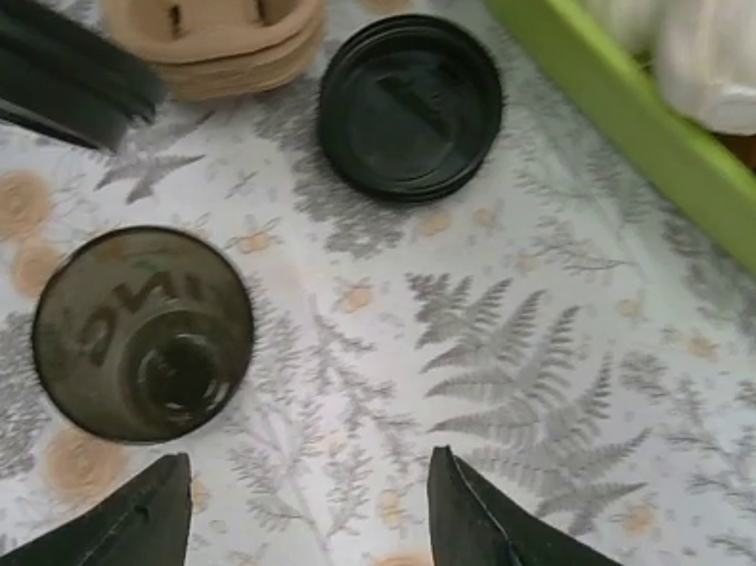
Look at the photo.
Q: In the real world, how wide is the round black lid at (412, 90)? Reply in plain English.
A: 3.6 inches or so.
Q: Can you tell how far the round black lid at (412, 90) is from the camera? Reply in plain English.
A: 15.0 inches.
